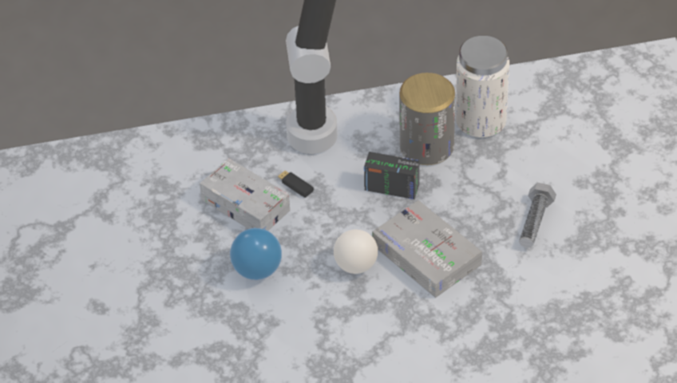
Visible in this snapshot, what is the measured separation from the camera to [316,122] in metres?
2.77

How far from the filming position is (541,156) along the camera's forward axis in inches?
109.63

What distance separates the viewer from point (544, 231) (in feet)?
8.84

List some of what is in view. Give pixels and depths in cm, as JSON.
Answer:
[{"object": "can", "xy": [427, 118], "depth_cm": 270.6}, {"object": "jar", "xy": [482, 86], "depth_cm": 273.1}]

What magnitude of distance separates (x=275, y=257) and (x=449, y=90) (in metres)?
0.33

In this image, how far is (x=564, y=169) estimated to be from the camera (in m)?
2.77

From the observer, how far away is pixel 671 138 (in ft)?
9.19

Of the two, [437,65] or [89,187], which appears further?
[437,65]

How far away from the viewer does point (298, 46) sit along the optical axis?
2.68 meters

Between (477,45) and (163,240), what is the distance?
48.9 cm

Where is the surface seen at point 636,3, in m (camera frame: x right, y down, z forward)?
(0.609, -0.384, 4.211)

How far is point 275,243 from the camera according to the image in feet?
8.61

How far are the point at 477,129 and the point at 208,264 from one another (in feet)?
1.36

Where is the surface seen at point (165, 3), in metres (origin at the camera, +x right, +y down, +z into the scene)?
(-0.356, -0.387, 4.247)

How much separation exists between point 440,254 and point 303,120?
28.3 centimetres

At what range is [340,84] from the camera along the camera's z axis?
407.6cm

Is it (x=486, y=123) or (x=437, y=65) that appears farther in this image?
(x=437, y=65)

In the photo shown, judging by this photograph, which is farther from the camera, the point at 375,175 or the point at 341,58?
the point at 341,58
